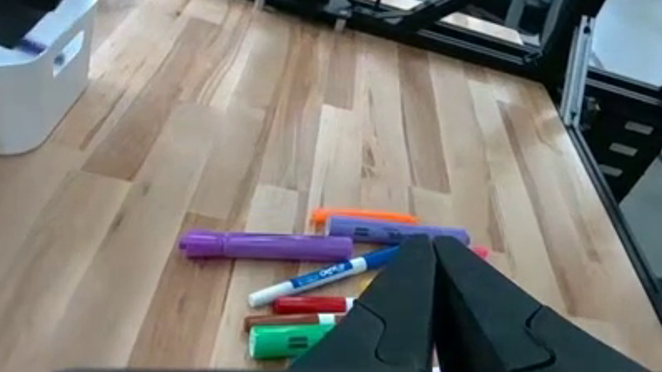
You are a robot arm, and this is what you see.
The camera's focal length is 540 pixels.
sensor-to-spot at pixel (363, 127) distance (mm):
557
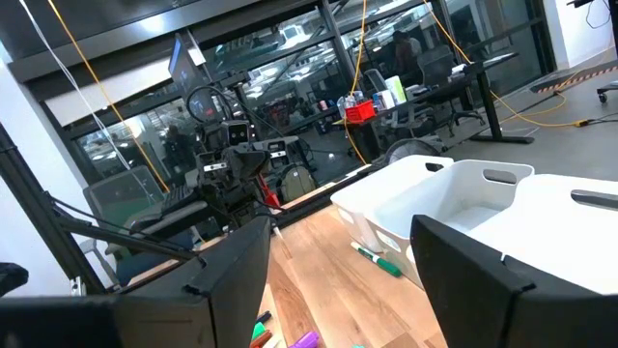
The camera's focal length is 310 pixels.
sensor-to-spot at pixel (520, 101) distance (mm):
3716
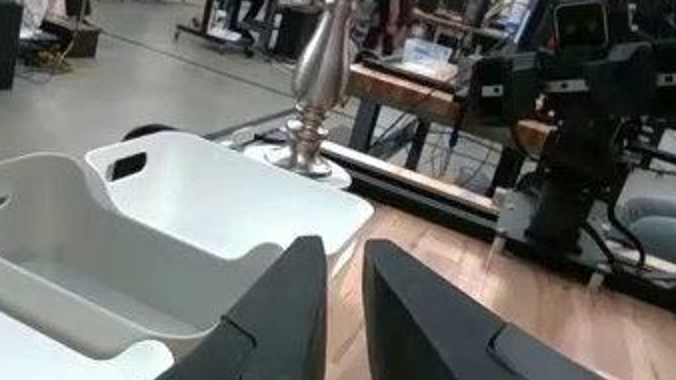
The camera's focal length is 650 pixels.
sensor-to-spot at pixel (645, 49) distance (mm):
518
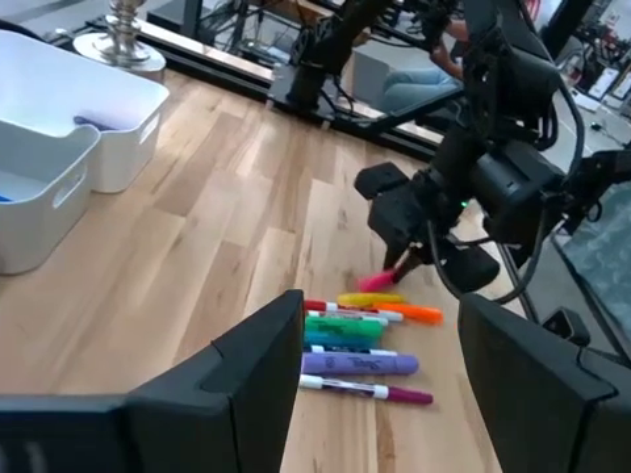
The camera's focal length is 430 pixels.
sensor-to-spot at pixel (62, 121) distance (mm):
542
